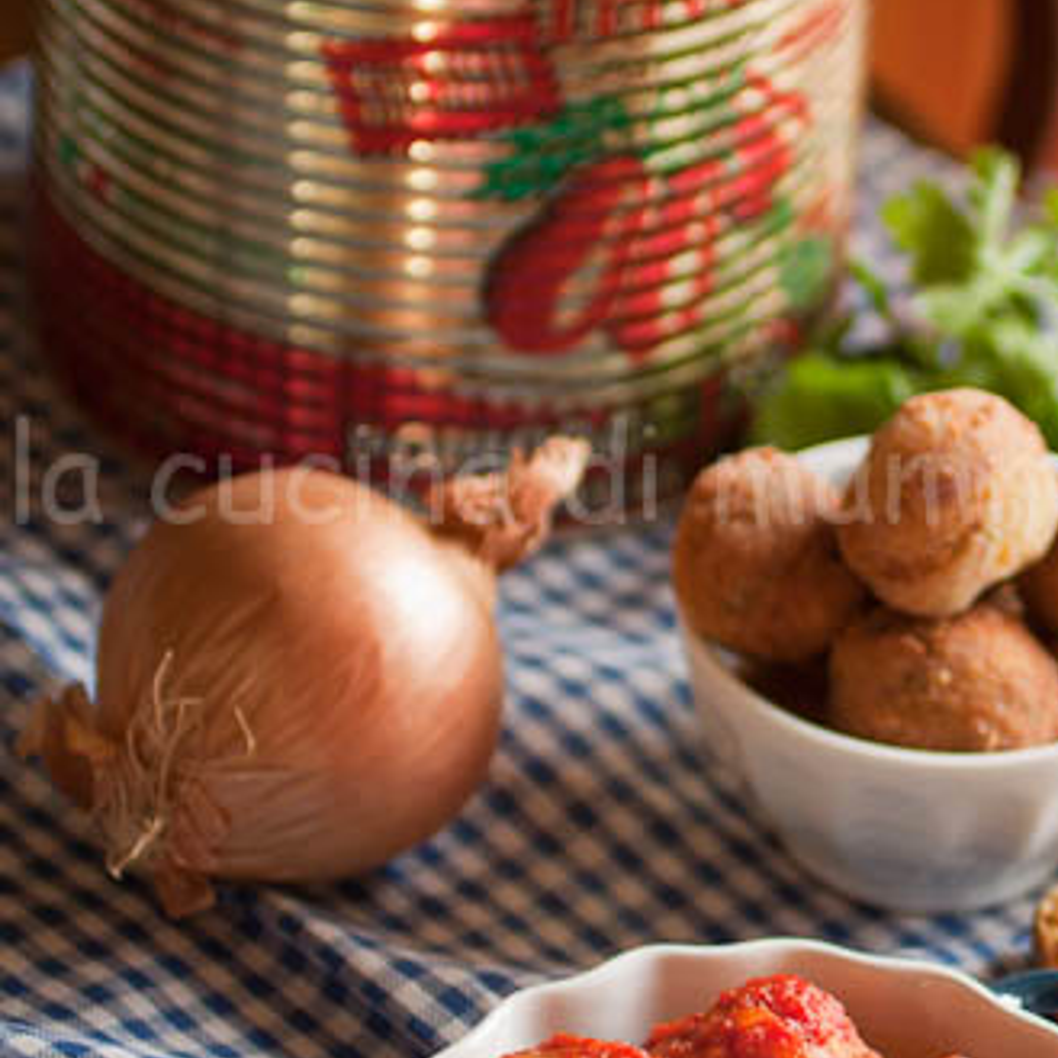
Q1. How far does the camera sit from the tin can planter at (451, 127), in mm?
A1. about 828 mm

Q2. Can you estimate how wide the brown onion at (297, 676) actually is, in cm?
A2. about 7.0 cm

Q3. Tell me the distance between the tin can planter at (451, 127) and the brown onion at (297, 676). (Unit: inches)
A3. about 4.3 in

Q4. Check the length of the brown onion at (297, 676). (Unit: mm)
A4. about 105 mm

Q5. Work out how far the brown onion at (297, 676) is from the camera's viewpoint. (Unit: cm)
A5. about 78.1 cm

